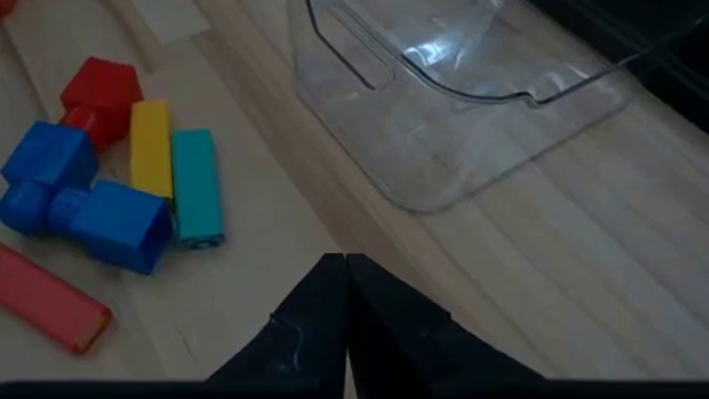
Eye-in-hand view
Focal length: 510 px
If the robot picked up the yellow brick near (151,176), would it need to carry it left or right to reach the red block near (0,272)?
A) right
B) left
B
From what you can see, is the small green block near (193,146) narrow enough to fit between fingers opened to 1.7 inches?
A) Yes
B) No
A
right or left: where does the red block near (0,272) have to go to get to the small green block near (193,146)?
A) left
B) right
B
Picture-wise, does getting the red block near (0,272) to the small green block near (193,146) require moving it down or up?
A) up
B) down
A
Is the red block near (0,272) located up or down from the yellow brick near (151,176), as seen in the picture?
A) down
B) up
A
